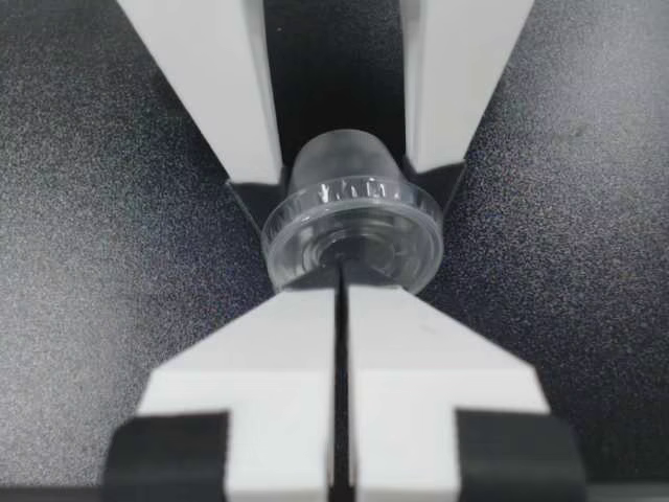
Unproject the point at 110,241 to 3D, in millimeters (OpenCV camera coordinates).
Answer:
(-62, -6, 187)

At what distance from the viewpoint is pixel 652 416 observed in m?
0.171

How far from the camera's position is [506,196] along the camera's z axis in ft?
0.614

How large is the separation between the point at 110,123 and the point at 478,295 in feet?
0.385

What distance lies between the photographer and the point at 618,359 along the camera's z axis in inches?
6.87

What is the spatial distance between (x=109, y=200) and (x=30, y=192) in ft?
0.077

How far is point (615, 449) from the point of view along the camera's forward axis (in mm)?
169

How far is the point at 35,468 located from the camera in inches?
6.74

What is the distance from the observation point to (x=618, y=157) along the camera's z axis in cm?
19.0

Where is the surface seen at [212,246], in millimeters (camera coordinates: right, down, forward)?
(-33, -4, 185)

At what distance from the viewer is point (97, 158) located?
0.635ft

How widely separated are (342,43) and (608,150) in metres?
0.084

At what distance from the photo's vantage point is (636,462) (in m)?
0.168

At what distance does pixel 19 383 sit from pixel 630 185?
177 millimetres

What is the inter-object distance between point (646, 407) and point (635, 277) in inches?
1.36

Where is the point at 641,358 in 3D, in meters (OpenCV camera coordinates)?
(0.081, 0.026, 0.175)

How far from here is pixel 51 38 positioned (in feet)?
0.672

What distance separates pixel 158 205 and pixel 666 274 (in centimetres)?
14.2
